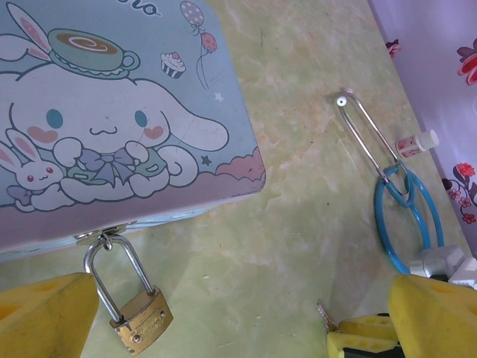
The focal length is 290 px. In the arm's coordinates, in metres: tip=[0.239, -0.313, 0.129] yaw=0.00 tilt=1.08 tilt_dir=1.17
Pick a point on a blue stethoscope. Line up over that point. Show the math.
Blue stethoscope: at (408, 198)
Where the gripper would land: (144, 286)
Offset right in the image ≈ 0.355 m
Offset up in the image ≈ 0.140 m
Image right, in the arm's axes = (cos(yaw), sin(yaw)) = (cos(0.00), sin(0.00)) = (1.000, 0.000)
Image up, in the arm's axes = (-sin(yaw), cos(yaw)) = (0.000, 1.000)
Move = offset right * image right + offset up * image up = 0.355 * (1.000, 0.000) + 0.140 * (0.000, 1.000) = (0.355, 0.140) m
New position = tip + move = (0.239, -0.313) + (0.355, 0.140) = (0.594, -0.173) m
Distance to move = sqrt(0.355^2 + 0.140^2) = 0.382 m
Already lined up (within 0.02 m)? 0.382 >= 0.02, so no
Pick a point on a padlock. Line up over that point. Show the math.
Padlock: at (141, 321)
Where the gripper would land: (144, 286)
Offset right in the image ≈ 0.002 m
Offset up in the image ≈ -0.018 m
Image right, in the arm's axes = (cos(yaw), sin(yaw)) = (cos(0.00), sin(0.00)) = (1.000, 0.000)
Image up, in the arm's axes = (-sin(yaw), cos(yaw)) = (0.000, 1.000)
Move = offset right * image right + offset up * image up = 0.002 * (1.000, 0.000) + (-0.018) * (0.000, 1.000) = (0.002, -0.018) m
New position = tip + move = (0.239, -0.313) + (0.002, -0.018) = (0.241, -0.331) m
Distance to move = sqrt(0.002^2 + (-0.018)^2) = 0.018 m
Already lined up (within 0.02 m)? 0.018 < 0.02, so yes
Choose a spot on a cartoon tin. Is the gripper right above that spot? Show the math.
Cartoon tin: at (112, 127)
Where the gripper would land: (144, 286)
Offset right in the image ≈ -0.043 m
Offset up in the image ≈ 0.059 m
Image right, in the arm's axes = (cos(yaw), sin(yaw)) = (cos(0.00), sin(0.00)) = (1.000, 0.000)
Image up, in the arm's axes = (-sin(yaw), cos(yaw)) = (0.000, 1.000)
Move = offset right * image right + offset up * image up = -0.043 * (1.000, 0.000) + 0.059 * (0.000, 1.000) = (-0.043, 0.059) m
New position = tip + move = (0.239, -0.313) + (-0.043, 0.059) = (0.196, -0.254) m
Distance to move = sqrt((-0.043)^2 + 0.059^2) = 0.073 m
Lined up (within 0.02 m)? 0.073 >= 0.02, so no
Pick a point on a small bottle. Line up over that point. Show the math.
Small bottle: at (417, 142)
Where the gripper would land: (144, 286)
Offset right in the image ≈ 0.369 m
Offset up in the image ≈ 0.224 m
Image right, in the arm's axes = (cos(yaw), sin(yaw)) = (cos(0.00), sin(0.00)) = (1.000, 0.000)
Image up, in the arm's axes = (-sin(yaw), cos(yaw)) = (0.000, 1.000)
Move = offset right * image right + offset up * image up = 0.369 * (1.000, 0.000) + 0.224 * (0.000, 1.000) = (0.369, 0.224) m
New position = tip + move = (0.239, -0.313) + (0.369, 0.224) = (0.608, -0.089) m
Distance to move = sqrt(0.369^2 + 0.224^2) = 0.432 m
Already lined up (within 0.02 m)? 0.432 >= 0.02, so no
